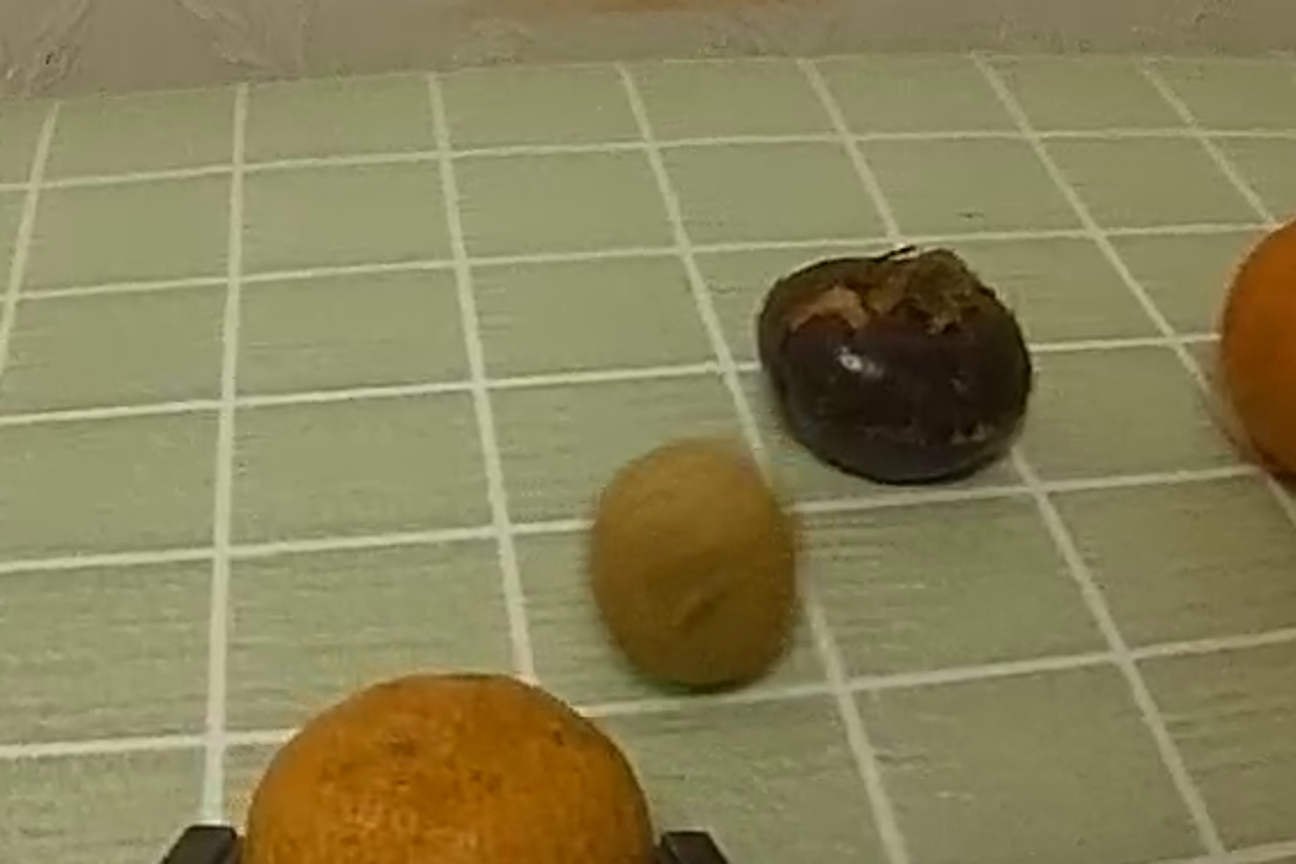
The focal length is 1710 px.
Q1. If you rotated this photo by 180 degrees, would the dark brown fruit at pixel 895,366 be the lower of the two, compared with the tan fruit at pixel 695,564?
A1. yes

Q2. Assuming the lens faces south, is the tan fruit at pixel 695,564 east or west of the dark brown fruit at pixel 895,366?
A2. east

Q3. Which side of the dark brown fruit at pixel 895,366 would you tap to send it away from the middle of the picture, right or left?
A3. left

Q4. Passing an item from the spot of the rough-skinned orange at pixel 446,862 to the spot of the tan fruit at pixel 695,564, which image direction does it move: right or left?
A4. right

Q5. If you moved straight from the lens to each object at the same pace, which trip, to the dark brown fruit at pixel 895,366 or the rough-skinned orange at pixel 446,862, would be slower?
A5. the dark brown fruit

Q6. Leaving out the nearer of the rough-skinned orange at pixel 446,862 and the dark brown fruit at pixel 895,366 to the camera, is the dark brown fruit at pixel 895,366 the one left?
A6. yes

